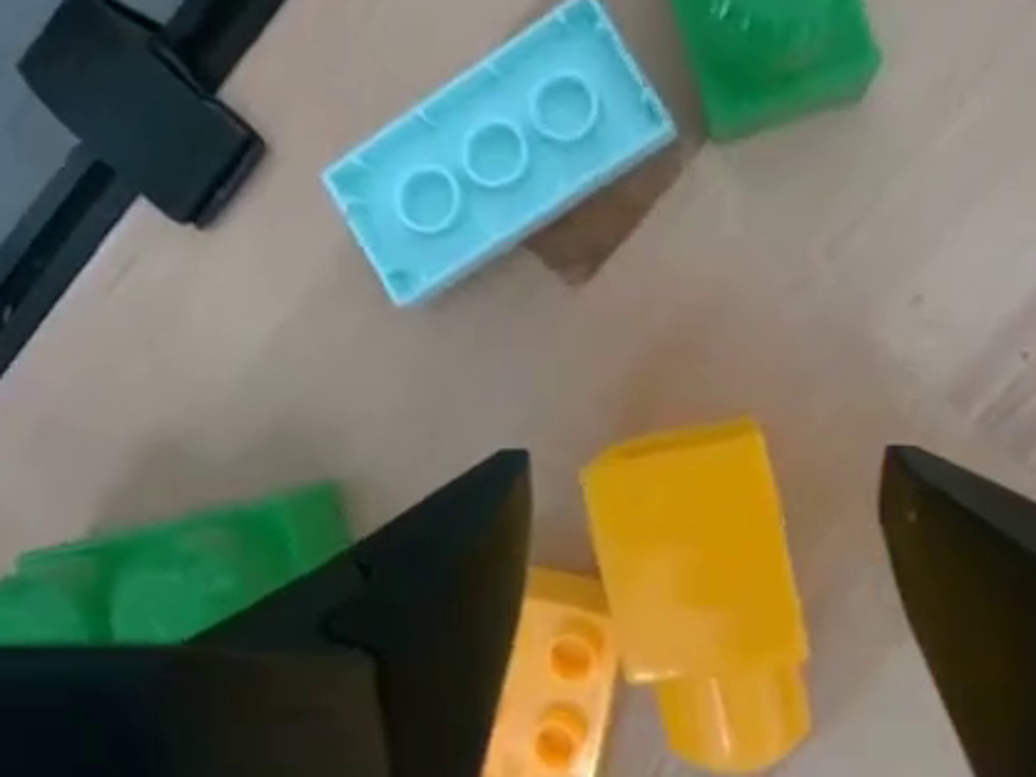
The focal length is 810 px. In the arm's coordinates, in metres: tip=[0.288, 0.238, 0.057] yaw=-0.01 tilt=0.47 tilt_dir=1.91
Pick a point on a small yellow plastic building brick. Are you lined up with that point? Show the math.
Small yellow plastic building brick: pixel (681, 489)
Where the gripper would land: (713, 469)
Offset right in the image ~ -0.005 m
Offset up in the image ~ -0.003 m
Image right, in the arm's axes = (cos(yaw), sin(yaw)) = (cos(-0.01), sin(-0.01)) = (1.000, -0.010)
Image up, in the arm's axes = (-sin(yaw), cos(yaw)) = (0.010, 1.000)
Move = offset right * image right + offset up * image up = -0.005 * (1.000, -0.010) + (-0.003) * (0.010, 1.000) = (-0.005, -0.003) m
New position = tip + move = (0.288, 0.238) + (-0.005, -0.003) = (0.283, 0.235) m
Distance to move = sqrt((-0.005)**2 + (-0.003)**2) = 0.006 m
Lined up (within 0.02 m)? 0.006 < 0.02, so yes
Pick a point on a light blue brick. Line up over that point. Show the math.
Light blue brick: pixel (549, 120)
Where the gripper would land: (713, 469)
Offset right in the image ~ -0.032 m
Offset up in the image ~ 0.066 m
Image right, in the arm's axes = (cos(yaw), sin(yaw)) = (cos(-0.01), sin(-0.01)) = (1.000, -0.010)
Image up, in the arm's axes = (-sin(yaw), cos(yaw)) = (0.010, 1.000)
Move = offset right * image right + offset up * image up = -0.032 * (1.000, -0.010) + 0.066 * (0.010, 1.000) = (-0.031, 0.066) m
New position = tip + move = (0.288, 0.238) + (-0.031, 0.066) = (0.257, 0.304) m
Distance to move = sqrt((-0.031)**2 + 0.066**2) = 0.073 m
Lined up before the move (within 0.02 m)? 0.073 >= 0.02, so no
